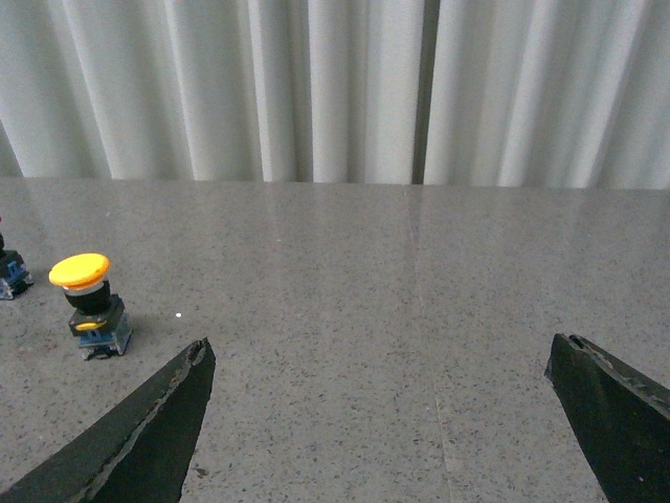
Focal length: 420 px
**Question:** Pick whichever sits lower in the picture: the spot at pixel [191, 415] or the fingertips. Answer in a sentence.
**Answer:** The spot at pixel [191, 415] is lower in the picture.

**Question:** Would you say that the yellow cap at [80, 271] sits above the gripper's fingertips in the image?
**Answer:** Yes.

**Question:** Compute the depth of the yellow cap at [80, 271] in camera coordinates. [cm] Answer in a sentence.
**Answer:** From the lens, the yellow cap at [80, 271] is about 29.5 cm away.

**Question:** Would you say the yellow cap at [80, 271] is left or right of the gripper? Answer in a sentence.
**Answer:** With the gripper as reference, the yellow cap at [80, 271] sits to the left.

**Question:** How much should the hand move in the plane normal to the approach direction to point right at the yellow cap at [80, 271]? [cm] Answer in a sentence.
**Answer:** In the gripper's frame, pointing the fingers straight at the yellow cap at [80, 271] calls for a shift of 19.1 cm left and 8.8 cm down.

